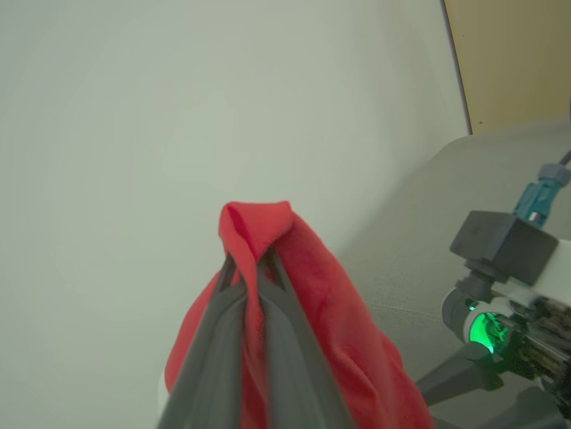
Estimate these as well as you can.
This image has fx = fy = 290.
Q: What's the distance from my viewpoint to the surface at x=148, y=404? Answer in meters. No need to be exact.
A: 0.49
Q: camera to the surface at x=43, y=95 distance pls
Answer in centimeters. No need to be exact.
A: 38
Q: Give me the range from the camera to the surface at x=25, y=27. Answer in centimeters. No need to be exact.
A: 36
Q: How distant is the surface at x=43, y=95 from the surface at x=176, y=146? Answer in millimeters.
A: 216
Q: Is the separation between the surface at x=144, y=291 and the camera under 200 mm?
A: no
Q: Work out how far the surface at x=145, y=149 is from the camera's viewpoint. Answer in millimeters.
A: 484
